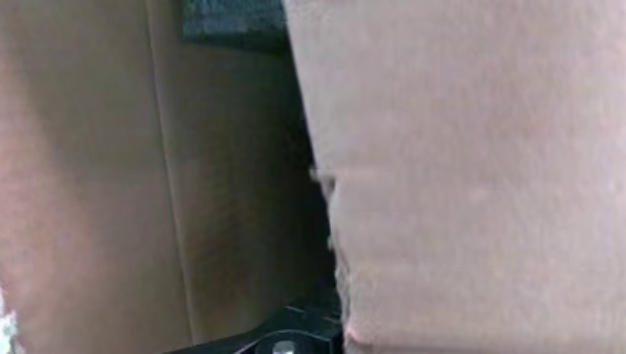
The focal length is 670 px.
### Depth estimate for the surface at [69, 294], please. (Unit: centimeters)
31.1

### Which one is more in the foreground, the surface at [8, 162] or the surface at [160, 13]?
surface at [8, 162]

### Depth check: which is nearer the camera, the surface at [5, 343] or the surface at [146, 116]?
surface at [5, 343]

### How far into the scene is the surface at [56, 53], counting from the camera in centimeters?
31.5

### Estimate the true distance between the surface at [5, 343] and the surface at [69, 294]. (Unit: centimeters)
4.1

